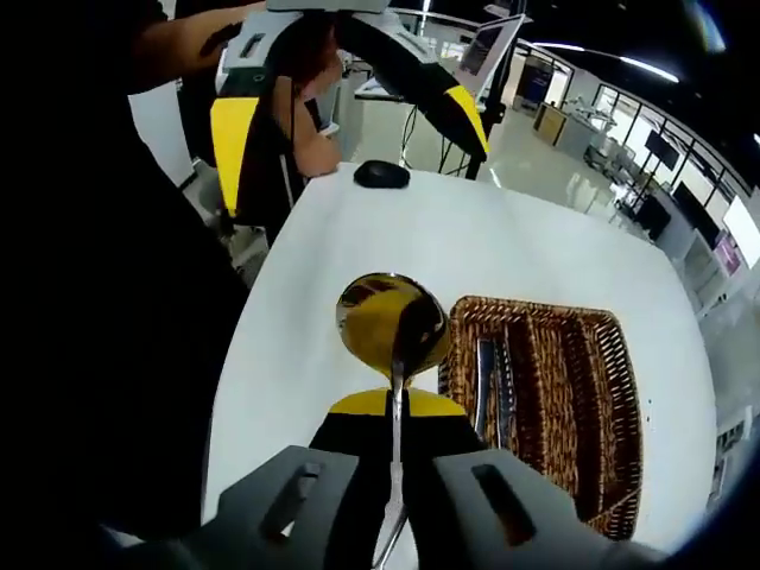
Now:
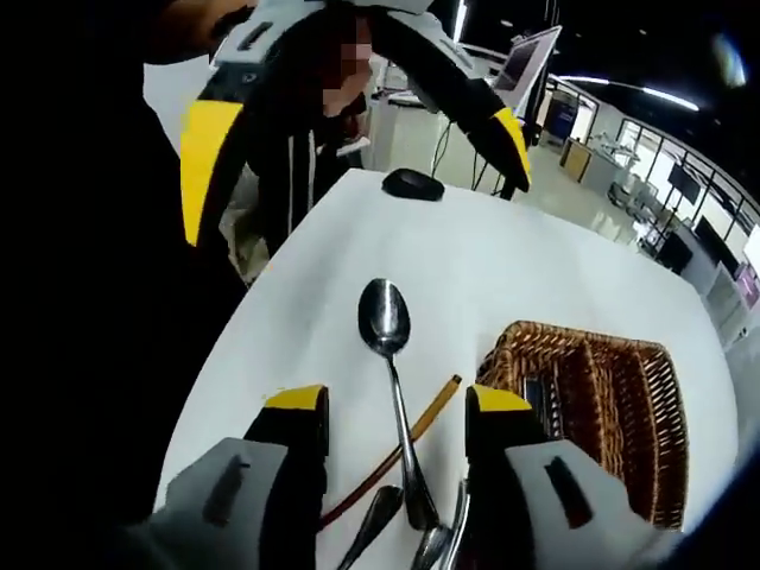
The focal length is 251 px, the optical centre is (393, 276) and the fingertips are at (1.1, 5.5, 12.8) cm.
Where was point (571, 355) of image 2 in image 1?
[517, 321]
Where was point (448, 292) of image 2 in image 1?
[413, 272]
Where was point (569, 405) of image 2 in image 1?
[517, 361]
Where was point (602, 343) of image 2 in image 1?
[545, 311]
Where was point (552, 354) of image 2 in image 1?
[501, 320]
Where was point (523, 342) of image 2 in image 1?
[473, 311]
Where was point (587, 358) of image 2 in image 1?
[527, 323]
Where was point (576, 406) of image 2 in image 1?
[521, 362]
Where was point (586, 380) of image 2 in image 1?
[527, 341]
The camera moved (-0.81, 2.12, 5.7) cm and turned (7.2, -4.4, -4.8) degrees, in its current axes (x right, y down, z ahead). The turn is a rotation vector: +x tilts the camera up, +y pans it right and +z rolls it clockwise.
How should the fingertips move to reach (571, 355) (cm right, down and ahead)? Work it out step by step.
In image 1: (517, 321)
Lens distortion: too large to triangulate
Depth ≈ 17.2 cm
Right of the camera ≈ 15.7 cm
Down from the camera ≈ 7.0 cm
From the fingertips = (right, down, depth) − fingertips = (15.7, 7.0, 17.2) − (1.1, 5.5, 12.8) = (14.6, 1.5, 4.4) cm
If I closed now, would that point be between the fingertips? no
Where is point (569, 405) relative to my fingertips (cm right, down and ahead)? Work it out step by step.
In image 1: (517, 361)
Lens distortion: too large to triangulate
Depth ≈ 15.0 cm
Right of the camera ≈ 14.6 cm
Down from the camera ≈ 10.8 cm
From the fingertips = (right, down, depth) − fingertips = (14.6, 10.8, 15.0) − (1.1, 5.5, 12.8) = (13.5, 5.3, 2.2) cm
If I closed now, would that point be between the fingertips? no
